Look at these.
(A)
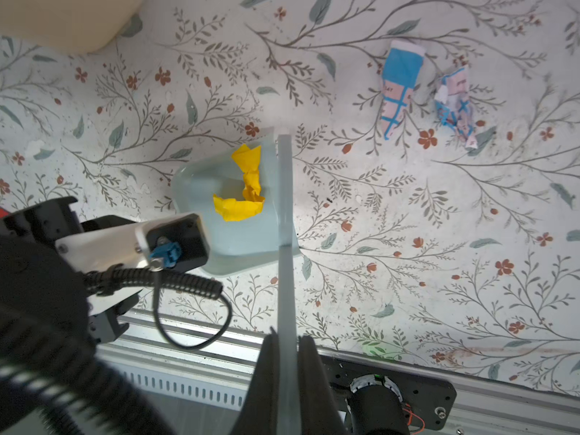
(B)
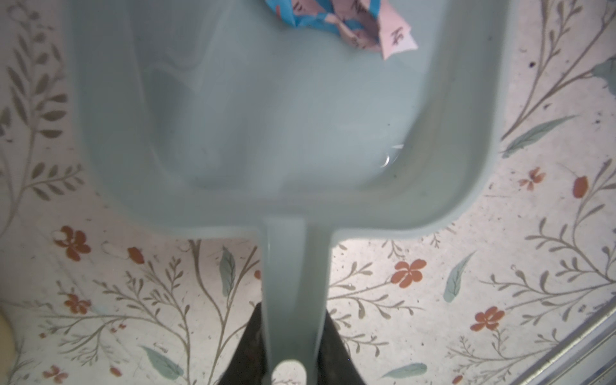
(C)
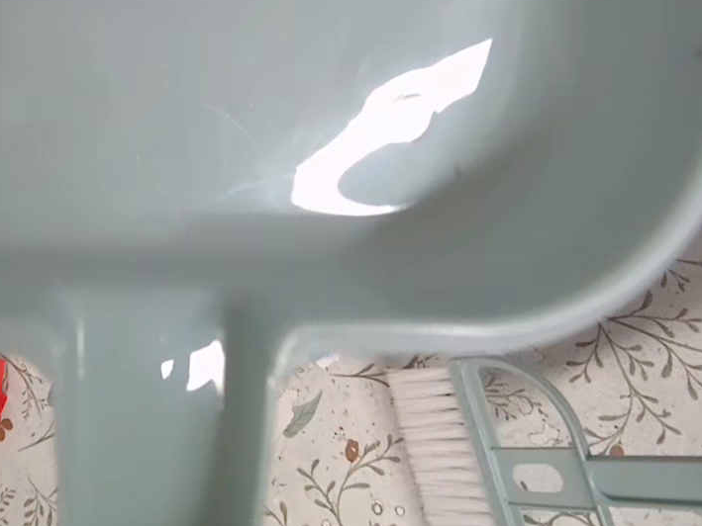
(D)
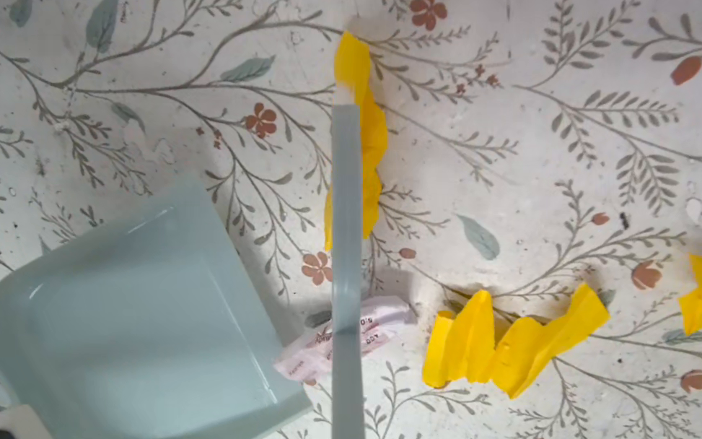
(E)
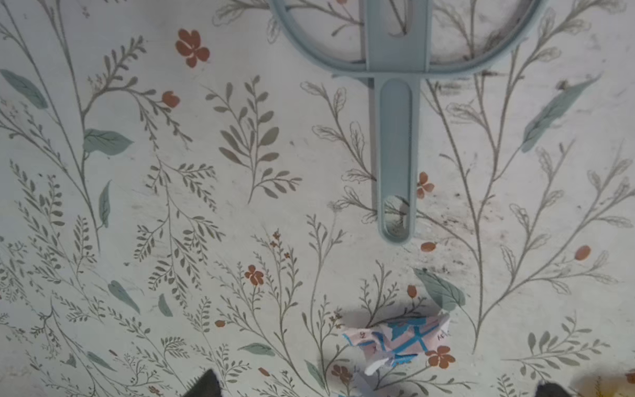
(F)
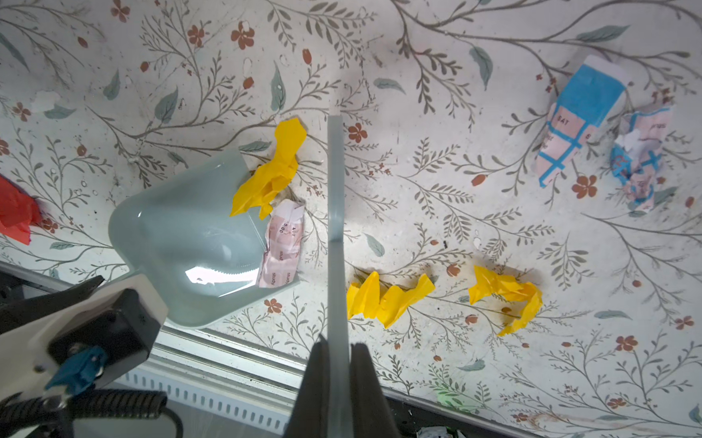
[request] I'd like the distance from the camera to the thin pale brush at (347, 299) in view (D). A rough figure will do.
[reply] 12 cm
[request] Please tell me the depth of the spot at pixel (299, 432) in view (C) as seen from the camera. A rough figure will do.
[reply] 40 cm
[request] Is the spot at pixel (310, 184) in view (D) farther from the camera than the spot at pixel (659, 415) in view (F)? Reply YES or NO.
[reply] NO
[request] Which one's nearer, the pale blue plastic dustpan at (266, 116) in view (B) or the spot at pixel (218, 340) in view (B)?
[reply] The pale blue plastic dustpan at (266, 116) in view (B)
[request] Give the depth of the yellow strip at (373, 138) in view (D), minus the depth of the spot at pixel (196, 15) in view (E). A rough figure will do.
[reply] 5 cm
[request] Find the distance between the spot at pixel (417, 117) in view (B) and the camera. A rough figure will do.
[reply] 9 cm
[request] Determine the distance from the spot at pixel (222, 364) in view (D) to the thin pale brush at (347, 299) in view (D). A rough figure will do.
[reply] 17 cm
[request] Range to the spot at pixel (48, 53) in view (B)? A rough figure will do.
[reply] 8 cm
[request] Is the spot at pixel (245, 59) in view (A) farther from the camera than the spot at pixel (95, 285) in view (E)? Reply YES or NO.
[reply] NO
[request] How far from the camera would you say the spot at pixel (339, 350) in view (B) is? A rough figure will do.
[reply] 7 cm
